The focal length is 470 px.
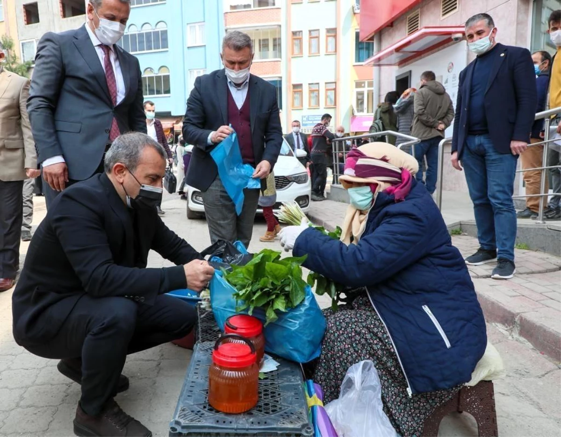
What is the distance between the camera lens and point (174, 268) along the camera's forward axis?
2.25 metres

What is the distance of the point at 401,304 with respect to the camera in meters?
2.12

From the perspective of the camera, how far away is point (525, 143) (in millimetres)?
3916

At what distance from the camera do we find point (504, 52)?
4.04 meters

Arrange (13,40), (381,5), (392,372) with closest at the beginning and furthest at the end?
(392,372)
(381,5)
(13,40)

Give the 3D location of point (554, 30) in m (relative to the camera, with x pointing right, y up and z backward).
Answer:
(2.76, 1.90, -4.76)

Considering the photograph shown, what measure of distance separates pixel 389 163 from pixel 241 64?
1571 mm

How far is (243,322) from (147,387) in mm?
1015

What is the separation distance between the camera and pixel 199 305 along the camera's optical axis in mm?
2785

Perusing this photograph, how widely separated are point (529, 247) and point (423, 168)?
4105 mm

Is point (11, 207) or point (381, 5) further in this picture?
point (381, 5)

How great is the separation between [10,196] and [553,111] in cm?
512

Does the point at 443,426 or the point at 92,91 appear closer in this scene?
the point at 443,426

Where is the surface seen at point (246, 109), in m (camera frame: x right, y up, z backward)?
(-0.25, 0.81, -3.49)

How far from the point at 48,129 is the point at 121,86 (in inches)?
22.1

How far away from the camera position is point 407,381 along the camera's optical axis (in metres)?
2.03

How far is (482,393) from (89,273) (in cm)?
182

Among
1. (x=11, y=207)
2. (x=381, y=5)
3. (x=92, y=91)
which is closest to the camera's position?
(x=92, y=91)

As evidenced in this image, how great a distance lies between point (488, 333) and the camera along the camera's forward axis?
3.53 meters

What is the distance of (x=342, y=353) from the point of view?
2.14 metres

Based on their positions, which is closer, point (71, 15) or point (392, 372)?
point (392, 372)

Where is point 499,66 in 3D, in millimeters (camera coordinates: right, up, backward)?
(1869, 1303, -4031)

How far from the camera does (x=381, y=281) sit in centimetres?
219
